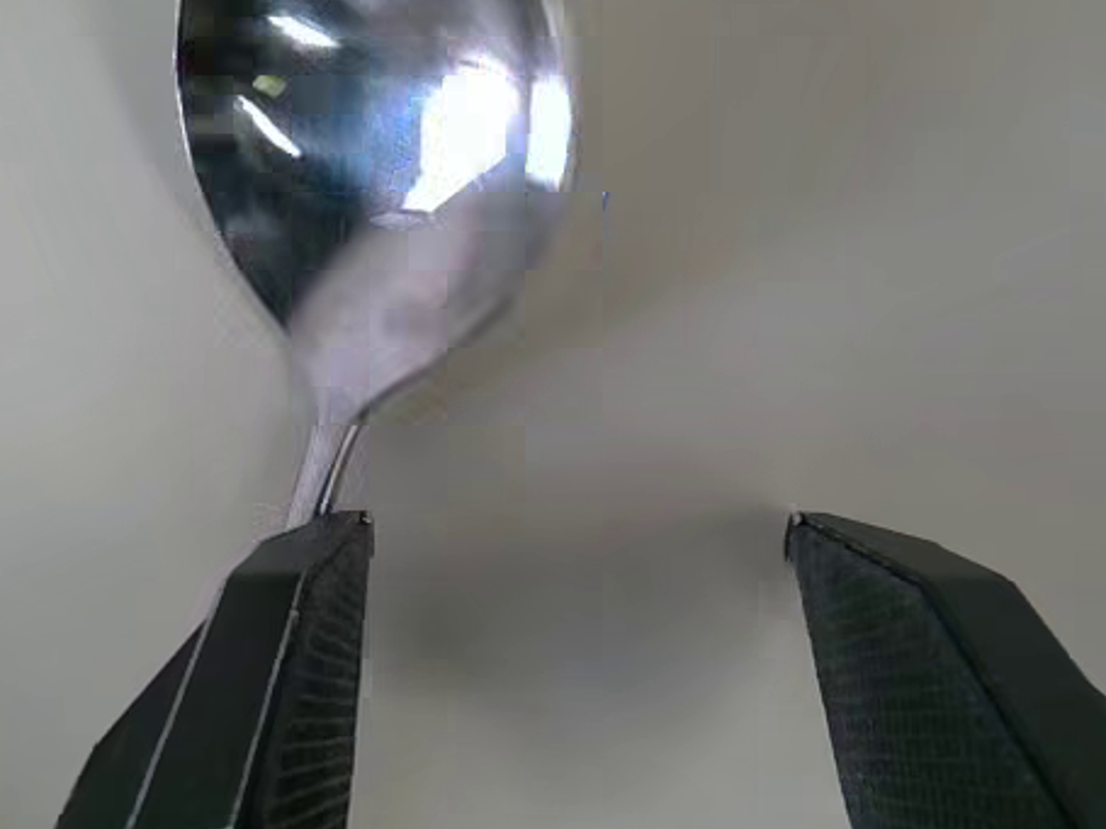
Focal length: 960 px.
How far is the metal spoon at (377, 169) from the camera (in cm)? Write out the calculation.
Real size ≈ 3.8 cm
Opposite edges: (212, 216), (577, 114)
Size in the image = √((577 − 212)² + (216 − 114)²) = 379 px
Distance from the camera = focal length × real size / size in the image = 960 × 3.8 / 379 = 9.6 cm
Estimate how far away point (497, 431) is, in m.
0.104
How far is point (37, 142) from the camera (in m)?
0.104
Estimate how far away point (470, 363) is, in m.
0.103
